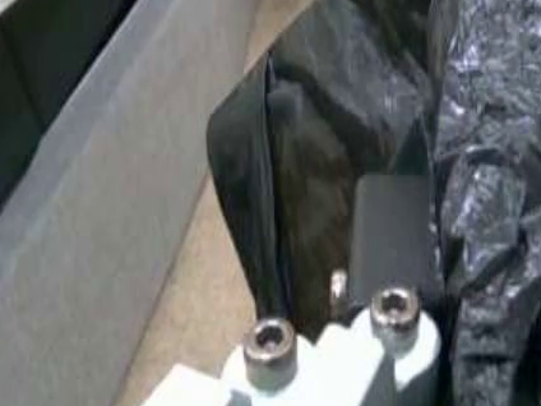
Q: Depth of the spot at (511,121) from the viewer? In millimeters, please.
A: Approximately 100 millimeters
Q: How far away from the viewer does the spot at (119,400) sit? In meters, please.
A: Approximately 0.639 meters
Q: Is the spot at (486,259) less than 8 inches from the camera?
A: Yes
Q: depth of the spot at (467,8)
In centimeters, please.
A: Approximately 11.0 centimeters
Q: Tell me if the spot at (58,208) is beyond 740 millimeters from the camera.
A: No
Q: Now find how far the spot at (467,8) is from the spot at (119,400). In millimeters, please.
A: Approximately 581 millimeters
